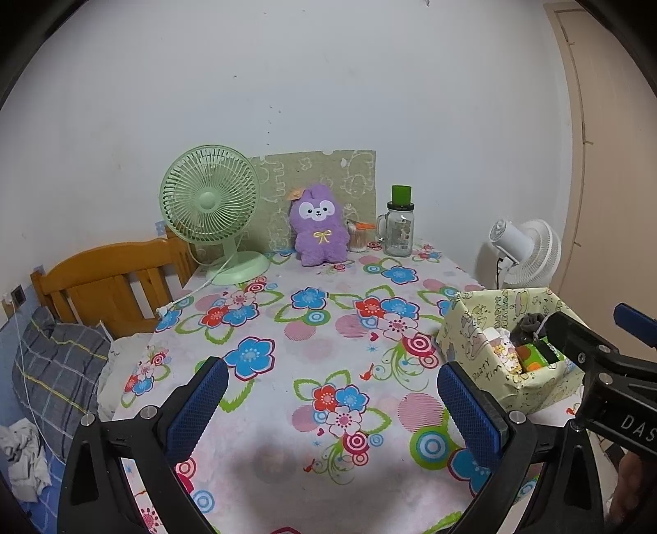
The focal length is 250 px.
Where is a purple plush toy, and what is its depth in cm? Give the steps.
Position in the image: (315, 215)
Edges: (295, 230), (341, 220)
Span in pixels = √((341 - 295)² + (230 - 220)²) = 47 px
Actual span ≈ 11.9 cm
Depth = focal length · actual span / span in pixels = 250 · 11.9 / 47 = 63.3 cm
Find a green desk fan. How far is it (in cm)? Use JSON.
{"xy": [210, 188], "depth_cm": 42.2}
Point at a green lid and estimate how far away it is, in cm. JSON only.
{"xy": [400, 192], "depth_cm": 58.3}
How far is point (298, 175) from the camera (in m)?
0.65
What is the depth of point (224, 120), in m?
0.53
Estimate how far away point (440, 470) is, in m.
0.19
